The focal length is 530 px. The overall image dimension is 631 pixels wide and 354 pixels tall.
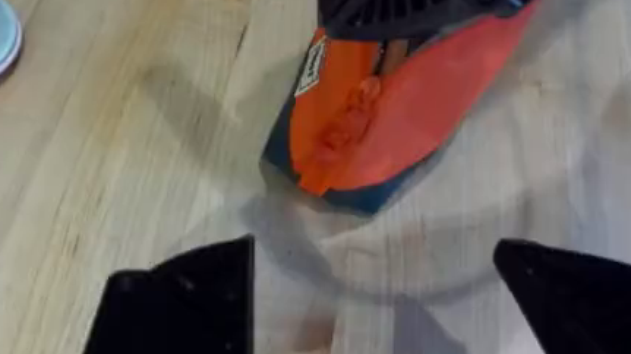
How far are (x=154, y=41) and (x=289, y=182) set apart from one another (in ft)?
0.434

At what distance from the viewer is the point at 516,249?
19.3 cm

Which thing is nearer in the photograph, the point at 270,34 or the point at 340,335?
the point at 340,335

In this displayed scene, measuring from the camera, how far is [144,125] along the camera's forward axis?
31.8cm

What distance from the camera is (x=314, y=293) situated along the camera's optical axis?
0.291m

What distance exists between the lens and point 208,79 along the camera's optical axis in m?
0.343

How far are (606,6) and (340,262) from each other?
317mm

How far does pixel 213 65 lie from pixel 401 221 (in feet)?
0.515

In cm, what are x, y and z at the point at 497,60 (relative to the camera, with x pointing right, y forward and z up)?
(9.3, 29.2, 6.0)

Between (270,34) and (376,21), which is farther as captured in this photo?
(270,34)

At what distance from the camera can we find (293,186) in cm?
32.0

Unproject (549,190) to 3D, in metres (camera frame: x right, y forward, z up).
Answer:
(0.147, 0.357, -0.009)

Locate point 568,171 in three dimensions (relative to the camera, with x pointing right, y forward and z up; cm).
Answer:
(16.3, 36.7, 0.3)

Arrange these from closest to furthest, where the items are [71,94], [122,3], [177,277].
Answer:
1. [177,277]
2. [71,94]
3. [122,3]

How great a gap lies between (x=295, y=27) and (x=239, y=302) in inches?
11.93

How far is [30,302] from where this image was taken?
0.256 m

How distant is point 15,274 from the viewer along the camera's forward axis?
261 mm

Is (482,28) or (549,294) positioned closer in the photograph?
(549,294)

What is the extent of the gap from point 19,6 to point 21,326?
0.213 metres

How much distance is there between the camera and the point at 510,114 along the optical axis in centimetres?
38.0

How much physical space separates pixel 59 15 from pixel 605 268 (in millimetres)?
336

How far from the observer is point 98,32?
0.343m

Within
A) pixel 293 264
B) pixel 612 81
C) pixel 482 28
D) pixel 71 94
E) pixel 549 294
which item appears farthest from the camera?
pixel 612 81
